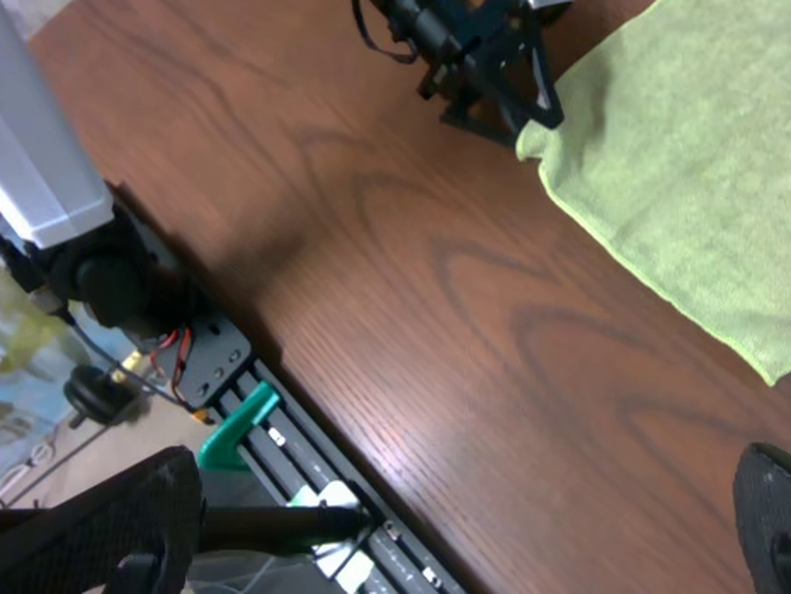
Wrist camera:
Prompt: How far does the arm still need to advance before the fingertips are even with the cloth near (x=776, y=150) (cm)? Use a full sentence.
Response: The fingertips would draw level with the cloth near (x=776, y=150) after a forward move of 36.5 cm.

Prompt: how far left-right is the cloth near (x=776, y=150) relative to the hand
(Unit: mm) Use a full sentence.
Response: The lateral shift required before the jaws line up with the cloth near (x=776, y=150) is 246 mm right.

